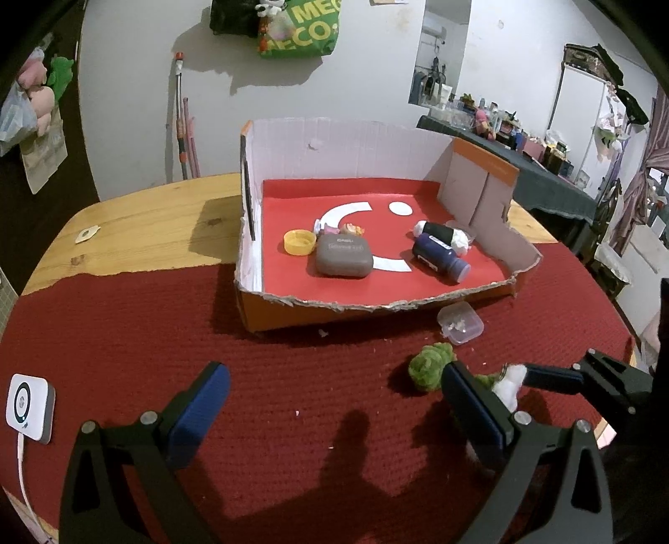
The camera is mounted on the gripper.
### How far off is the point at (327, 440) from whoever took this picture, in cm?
~13.3 cm

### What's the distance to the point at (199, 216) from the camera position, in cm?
~29.4 cm

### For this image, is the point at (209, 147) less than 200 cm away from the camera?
yes

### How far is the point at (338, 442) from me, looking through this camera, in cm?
~13.3 cm

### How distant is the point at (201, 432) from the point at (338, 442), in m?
~0.087 m

